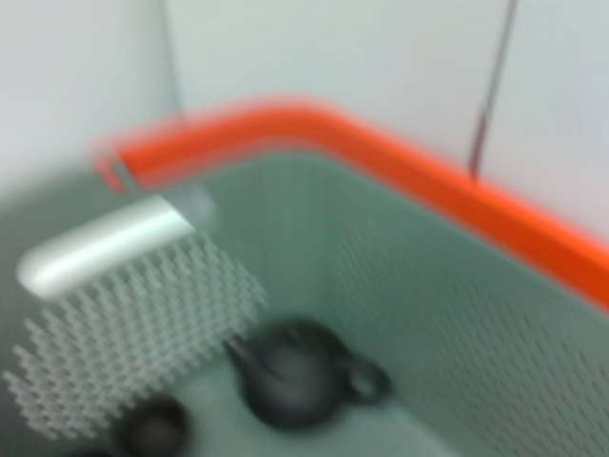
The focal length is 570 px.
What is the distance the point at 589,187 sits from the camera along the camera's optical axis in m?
0.284

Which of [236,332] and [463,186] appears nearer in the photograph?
[463,186]

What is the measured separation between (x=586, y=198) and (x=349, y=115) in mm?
180

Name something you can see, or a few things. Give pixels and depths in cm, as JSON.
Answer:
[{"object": "teacup", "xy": [157, 428], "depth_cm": 39.7}]

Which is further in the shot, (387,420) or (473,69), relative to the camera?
(387,420)

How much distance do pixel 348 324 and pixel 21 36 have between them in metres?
0.392

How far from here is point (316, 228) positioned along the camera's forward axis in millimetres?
396

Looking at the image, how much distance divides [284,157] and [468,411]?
0.201 metres

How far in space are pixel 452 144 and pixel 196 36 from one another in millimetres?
323

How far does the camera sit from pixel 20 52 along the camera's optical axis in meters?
0.532

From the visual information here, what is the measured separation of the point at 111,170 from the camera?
0.332 metres

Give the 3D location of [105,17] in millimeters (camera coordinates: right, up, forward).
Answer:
(-199, 206, 565)

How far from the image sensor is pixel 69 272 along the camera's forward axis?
1.055 ft

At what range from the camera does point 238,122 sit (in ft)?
1.250

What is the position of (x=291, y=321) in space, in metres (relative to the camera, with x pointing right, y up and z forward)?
(-0.014, -0.070, 0.442)

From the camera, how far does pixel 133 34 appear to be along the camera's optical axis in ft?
1.941

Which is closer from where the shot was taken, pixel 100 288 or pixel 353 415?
pixel 100 288

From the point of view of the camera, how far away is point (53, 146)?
59.5cm
